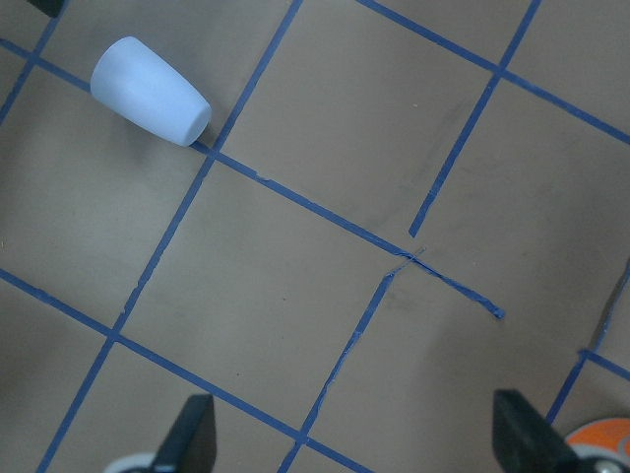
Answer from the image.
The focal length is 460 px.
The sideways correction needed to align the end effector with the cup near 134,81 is 19.9 cm to the left.
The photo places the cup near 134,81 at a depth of 46.0 cm.
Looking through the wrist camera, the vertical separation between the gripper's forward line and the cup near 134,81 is 18.3 cm up.
